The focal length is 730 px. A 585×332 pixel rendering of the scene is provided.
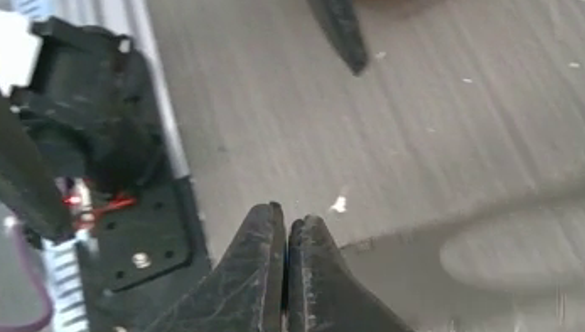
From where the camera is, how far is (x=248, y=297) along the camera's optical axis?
0.314 feet

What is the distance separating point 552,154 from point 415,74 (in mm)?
114

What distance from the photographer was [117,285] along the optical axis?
20.79 inches

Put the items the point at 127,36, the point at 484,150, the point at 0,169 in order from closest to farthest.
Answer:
the point at 0,169, the point at 484,150, the point at 127,36

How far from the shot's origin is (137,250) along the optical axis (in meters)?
0.534

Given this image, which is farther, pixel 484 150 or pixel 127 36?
pixel 127 36

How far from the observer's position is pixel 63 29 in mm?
459

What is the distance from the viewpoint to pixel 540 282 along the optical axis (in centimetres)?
44.9

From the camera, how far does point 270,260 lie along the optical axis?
0.362 ft

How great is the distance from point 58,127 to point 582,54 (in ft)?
1.156

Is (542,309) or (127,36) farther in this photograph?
(127,36)

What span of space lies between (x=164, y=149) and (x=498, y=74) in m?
0.255

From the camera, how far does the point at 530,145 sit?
484 mm

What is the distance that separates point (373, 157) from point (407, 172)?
0.027 meters

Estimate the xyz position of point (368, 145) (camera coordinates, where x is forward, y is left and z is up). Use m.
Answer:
(0.522, -0.055, 0.015)

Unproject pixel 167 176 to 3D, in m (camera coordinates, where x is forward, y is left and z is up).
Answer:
(0.555, 0.094, -0.007)

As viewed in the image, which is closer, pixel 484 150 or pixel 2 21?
pixel 2 21

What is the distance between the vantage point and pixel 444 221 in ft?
1.582

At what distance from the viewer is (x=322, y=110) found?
0.545 metres

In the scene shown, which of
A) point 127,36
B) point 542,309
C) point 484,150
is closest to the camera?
point 542,309

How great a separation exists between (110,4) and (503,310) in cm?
42.9

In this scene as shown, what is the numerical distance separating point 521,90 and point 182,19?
290mm

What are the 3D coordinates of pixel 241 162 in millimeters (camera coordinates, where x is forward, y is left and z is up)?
(548, 37, 3)
